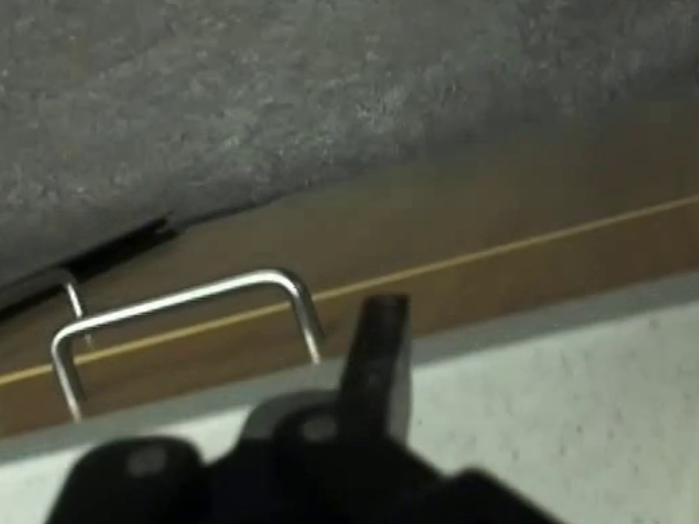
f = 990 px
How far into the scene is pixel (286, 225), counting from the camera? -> 82.9 centimetres
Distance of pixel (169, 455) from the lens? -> 11.4 centimetres
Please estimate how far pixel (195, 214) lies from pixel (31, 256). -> 25.0 centimetres
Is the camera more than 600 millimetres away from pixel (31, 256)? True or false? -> True
